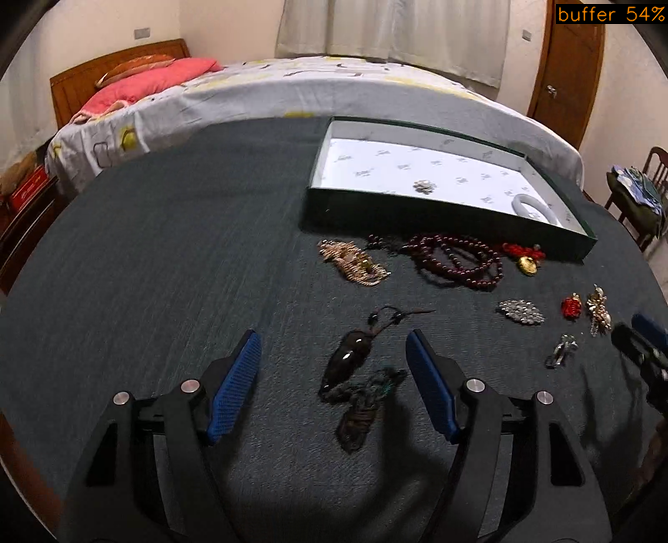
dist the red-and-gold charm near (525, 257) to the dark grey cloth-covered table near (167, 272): 0.305 meters.
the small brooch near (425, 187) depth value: 0.253 meters.
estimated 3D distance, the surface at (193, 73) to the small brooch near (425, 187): 1.435 meters.
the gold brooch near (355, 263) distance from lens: 0.180 meters.
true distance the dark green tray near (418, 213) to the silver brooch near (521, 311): 0.110 meters.
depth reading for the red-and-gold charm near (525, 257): 0.187 meters.
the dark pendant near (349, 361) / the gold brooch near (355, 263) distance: 0.075 meters.
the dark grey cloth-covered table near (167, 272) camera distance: 0.171 meters.
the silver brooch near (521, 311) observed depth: 0.152 meters.
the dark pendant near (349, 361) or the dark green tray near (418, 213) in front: The dark pendant.
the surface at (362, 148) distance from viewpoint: 0.317 meters.
